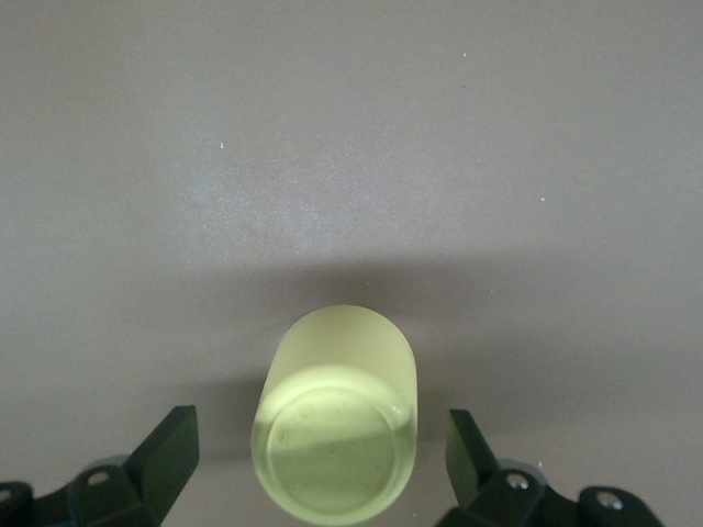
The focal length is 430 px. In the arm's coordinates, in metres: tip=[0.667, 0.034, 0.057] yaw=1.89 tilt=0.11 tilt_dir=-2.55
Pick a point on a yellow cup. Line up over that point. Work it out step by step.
Yellow cup: pixel (335, 417)
Spot straight below the gripper: (326, 419)
Offset right in the image ≈ 0.005 m
Offset up in the image ≈ 0.010 m
Image right, in the arm's axes = (cos(yaw), sin(yaw)) = (cos(1.89), sin(1.89)) = (-0.314, 0.949)
Image up, in the arm's axes = (-sin(yaw), cos(yaw)) = (-0.949, -0.314)
Move = offset right × image right + offset up × image up = 0.005 × (-0.314, 0.949) + 0.010 × (-0.949, -0.314) = (-0.011, 0.002) m
New position = tip + move = (0.667, 0.034) + (-0.011, 0.002) = (0.656, 0.036) m
Length of the move = √((-0.011)² + 0.002²) = 0.011 m
Lined up already (within 0.02 m)? 0.011 < 0.02, so yes
